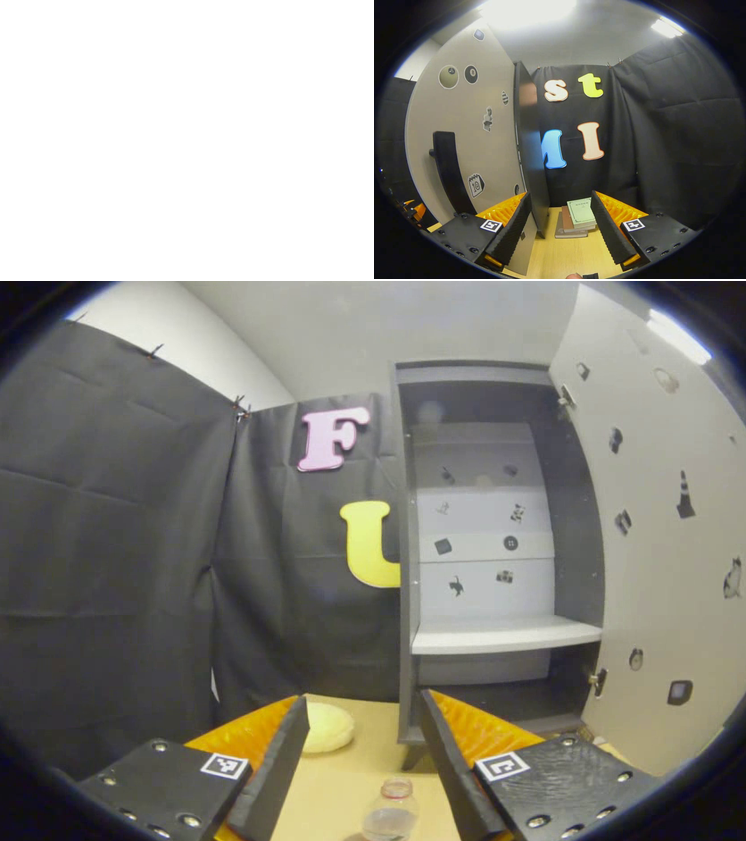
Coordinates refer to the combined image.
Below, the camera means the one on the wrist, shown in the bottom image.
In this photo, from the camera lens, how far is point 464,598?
718 millimetres

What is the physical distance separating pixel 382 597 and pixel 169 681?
2.696 feet

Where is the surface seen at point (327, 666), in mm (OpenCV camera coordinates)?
(-159, 429, 950)

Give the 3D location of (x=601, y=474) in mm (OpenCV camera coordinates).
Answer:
(402, -167, 357)

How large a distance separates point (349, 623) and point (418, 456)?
641 mm

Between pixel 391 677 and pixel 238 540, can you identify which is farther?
pixel 238 540

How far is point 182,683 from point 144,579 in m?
0.440

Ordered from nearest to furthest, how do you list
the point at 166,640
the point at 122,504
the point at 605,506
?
the point at 605,506 → the point at 122,504 → the point at 166,640

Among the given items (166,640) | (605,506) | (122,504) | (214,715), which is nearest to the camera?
(605,506)

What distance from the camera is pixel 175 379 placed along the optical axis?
2.376ft

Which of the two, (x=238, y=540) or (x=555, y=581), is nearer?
(x=555, y=581)

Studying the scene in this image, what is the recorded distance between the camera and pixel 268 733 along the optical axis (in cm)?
10.1

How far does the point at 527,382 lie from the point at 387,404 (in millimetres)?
745

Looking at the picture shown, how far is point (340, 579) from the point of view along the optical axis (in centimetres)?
95.8

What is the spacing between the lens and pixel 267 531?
1.024 meters

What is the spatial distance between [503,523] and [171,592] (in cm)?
108.1

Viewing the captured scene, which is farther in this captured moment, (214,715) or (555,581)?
(214,715)

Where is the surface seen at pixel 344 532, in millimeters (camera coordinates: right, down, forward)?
(-97, -112, 980)

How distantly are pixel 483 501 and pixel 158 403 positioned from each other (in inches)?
47.65

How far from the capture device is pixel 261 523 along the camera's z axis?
1026 millimetres

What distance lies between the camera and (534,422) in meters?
0.644

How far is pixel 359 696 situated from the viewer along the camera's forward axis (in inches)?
36.35

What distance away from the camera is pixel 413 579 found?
50.6cm
